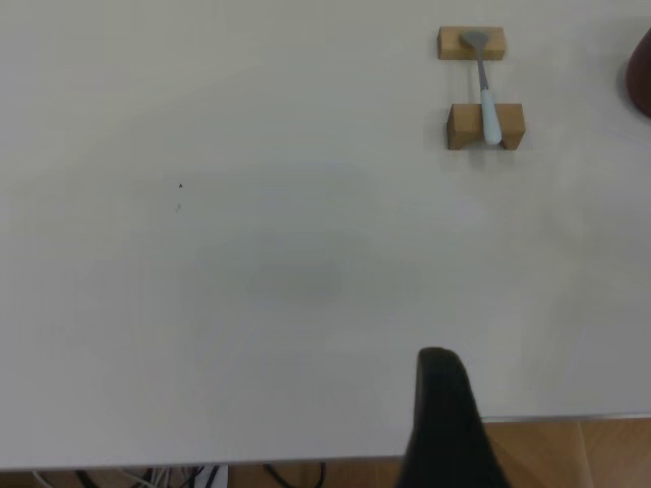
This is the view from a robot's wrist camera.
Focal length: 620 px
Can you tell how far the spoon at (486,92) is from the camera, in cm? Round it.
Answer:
54 cm
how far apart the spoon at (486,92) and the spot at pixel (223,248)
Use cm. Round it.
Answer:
26 cm
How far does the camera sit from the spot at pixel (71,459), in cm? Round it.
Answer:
45 cm
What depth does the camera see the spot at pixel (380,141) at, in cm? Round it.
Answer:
56 cm
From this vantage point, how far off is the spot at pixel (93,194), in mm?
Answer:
534 mm
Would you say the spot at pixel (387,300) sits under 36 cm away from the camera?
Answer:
nope
